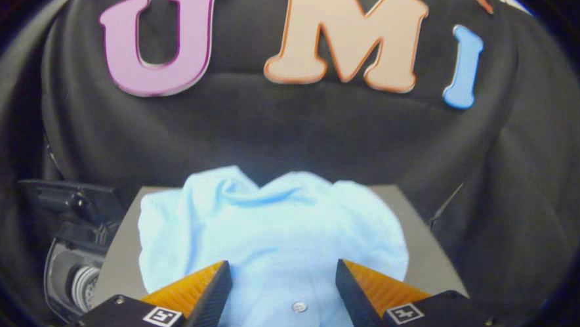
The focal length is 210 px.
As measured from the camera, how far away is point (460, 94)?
45.9cm

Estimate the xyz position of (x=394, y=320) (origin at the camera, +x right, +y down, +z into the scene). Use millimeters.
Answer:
(43, 72, 56)

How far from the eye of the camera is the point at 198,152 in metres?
0.51

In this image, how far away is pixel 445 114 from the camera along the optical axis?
50.2 cm

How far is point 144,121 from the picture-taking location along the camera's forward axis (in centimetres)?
43.4

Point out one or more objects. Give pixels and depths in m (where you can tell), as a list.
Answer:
- crumpled light blue shirt (270, 239)
- grey table (428, 259): 0.188 m
- thin dark rod (443, 207): 0.822 m
- washing machine (73, 259)

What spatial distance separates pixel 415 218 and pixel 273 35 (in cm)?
43.1

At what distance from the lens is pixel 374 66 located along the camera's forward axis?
401mm

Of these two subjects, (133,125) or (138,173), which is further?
(138,173)

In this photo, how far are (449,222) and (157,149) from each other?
1.25 m

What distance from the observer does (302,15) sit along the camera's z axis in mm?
310

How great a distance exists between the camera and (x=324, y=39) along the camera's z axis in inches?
13.99

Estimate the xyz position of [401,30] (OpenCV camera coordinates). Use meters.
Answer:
(0.247, -0.345, 0.338)

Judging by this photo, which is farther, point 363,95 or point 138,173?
point 138,173

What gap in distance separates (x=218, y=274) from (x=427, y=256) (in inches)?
8.94

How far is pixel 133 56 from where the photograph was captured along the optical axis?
32.0 centimetres

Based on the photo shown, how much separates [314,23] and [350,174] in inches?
18.05

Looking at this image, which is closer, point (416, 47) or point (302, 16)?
point (302, 16)
